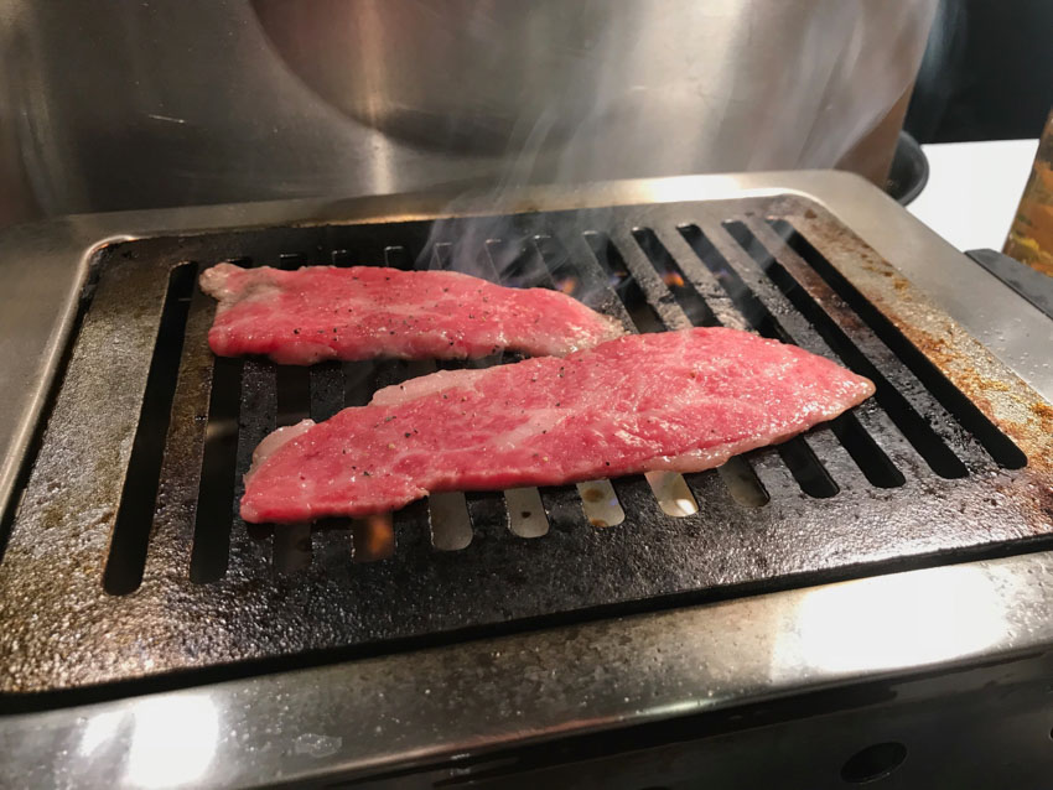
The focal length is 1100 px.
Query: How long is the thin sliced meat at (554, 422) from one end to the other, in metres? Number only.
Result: 0.135
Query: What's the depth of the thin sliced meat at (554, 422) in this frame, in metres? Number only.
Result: 0.238
